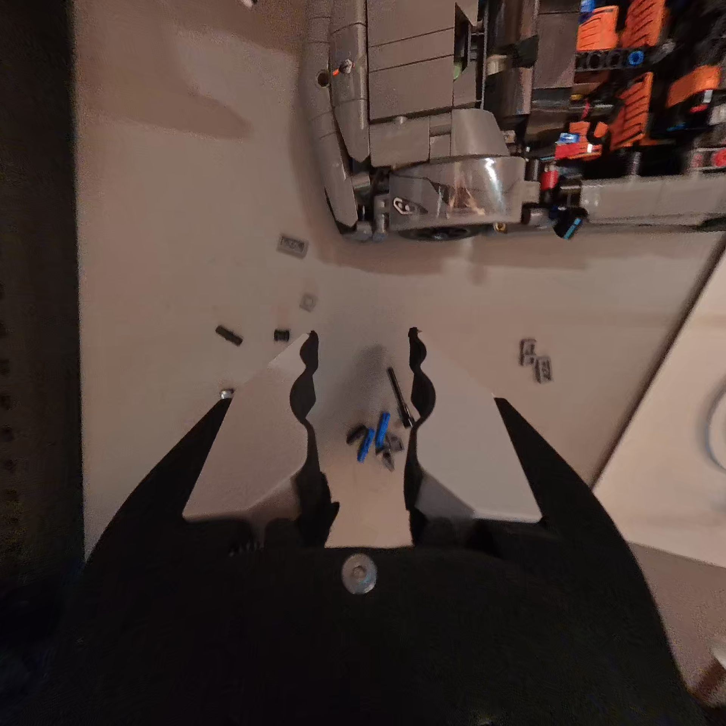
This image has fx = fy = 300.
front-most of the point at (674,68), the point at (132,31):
The point at (674,68).
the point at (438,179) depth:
12.6 cm.
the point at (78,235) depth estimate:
17.5 cm.
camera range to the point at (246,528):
6.2 cm.
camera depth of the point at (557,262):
18.1 cm.
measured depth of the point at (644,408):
19.9 cm.
